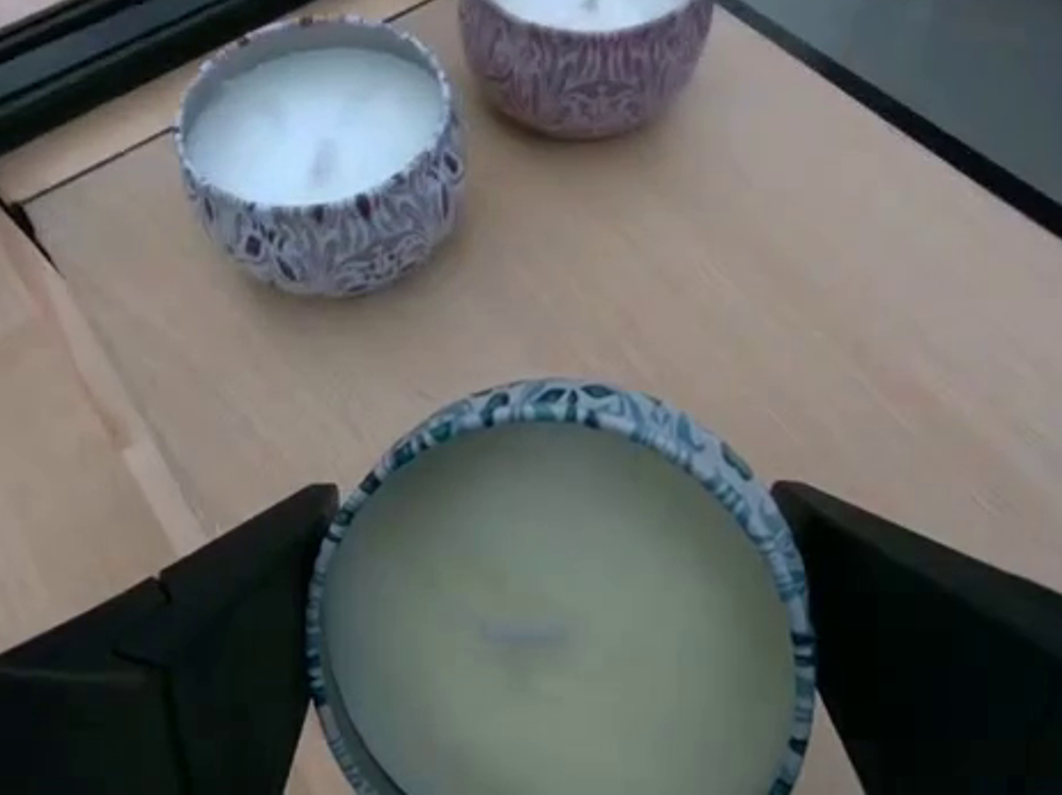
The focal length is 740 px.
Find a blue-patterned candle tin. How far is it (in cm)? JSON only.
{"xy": [557, 577], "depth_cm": 8.9}
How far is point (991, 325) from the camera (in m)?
0.162
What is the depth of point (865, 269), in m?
0.170
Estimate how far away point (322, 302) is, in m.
0.172
